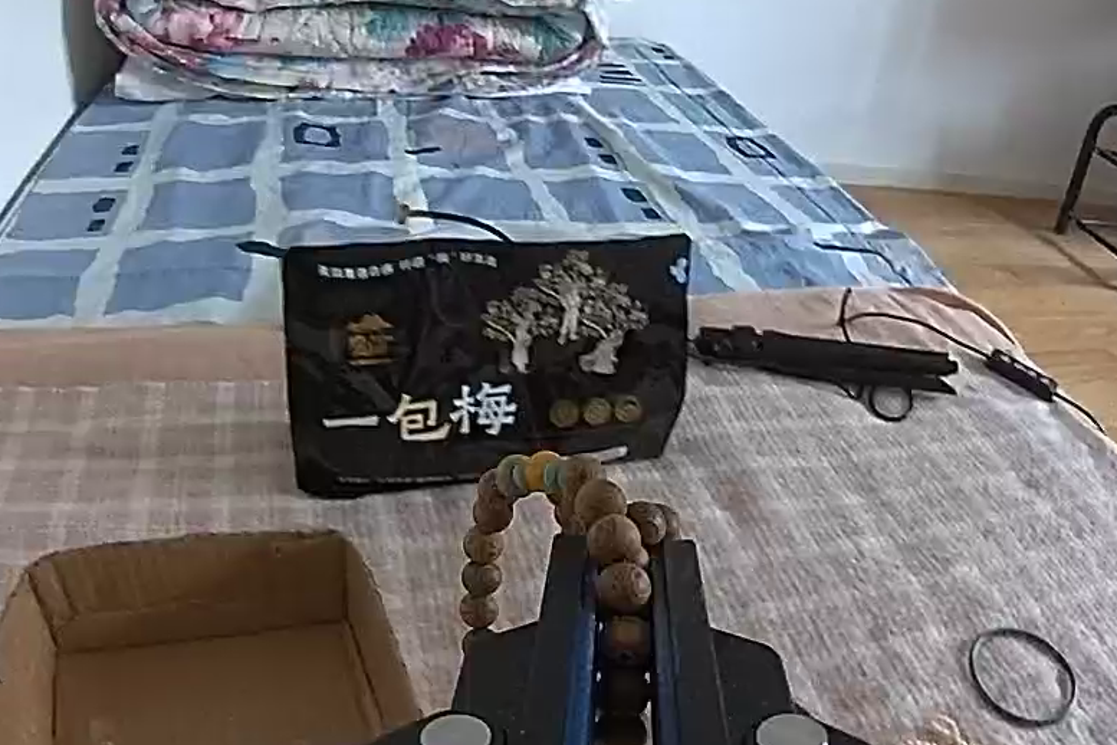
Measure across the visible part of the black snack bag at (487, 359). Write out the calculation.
Physical size ≈ 23.3 cm
Edge pixels: (287, 373), (688, 346)
Size in pixels = √((688 − 287)² + (373 − 346)²) = 402 px
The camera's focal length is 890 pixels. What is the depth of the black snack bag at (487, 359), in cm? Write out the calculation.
Distance = focal length × physical size / size in pixels = 890 × 23.3 / 402 = 51.6 cm
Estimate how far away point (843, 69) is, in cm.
191.4
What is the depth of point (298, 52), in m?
1.091
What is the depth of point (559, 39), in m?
1.228
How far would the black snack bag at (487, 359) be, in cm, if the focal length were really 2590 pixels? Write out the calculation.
Distance = focal length × physical size / size in pixels = 2590 × 23.3 / 402 = 150.1 cm
